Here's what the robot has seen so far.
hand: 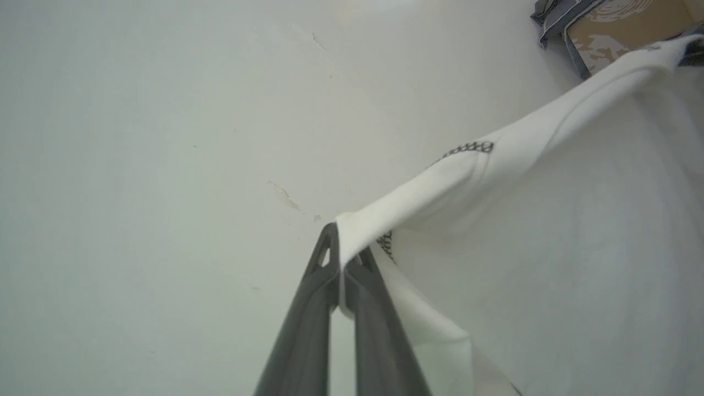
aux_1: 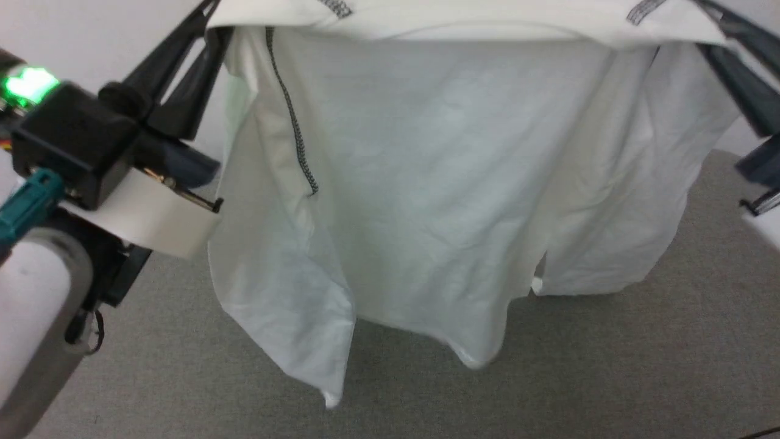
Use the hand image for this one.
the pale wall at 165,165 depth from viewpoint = 40.5 cm.
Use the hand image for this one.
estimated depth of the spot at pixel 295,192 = 44.7 cm.
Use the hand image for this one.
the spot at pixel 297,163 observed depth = 45.9 cm.
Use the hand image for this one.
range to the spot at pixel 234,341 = 39.0 cm.
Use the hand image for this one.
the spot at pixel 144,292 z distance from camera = 37.2 cm.
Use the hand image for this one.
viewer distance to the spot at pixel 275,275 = 42.1 cm.
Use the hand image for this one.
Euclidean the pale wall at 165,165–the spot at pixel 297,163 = 19.6 cm.
